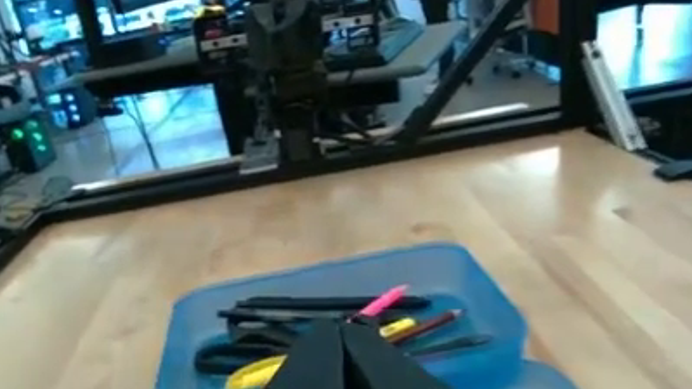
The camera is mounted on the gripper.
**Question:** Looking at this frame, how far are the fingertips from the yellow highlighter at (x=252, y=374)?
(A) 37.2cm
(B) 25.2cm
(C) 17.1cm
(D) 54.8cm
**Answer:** B

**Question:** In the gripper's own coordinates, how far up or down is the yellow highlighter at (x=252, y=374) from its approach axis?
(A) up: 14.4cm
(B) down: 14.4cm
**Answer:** B

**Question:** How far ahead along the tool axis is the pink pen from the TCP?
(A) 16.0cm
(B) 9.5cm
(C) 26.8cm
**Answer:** C

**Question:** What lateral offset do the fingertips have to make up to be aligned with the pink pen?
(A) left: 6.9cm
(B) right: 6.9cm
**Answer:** B

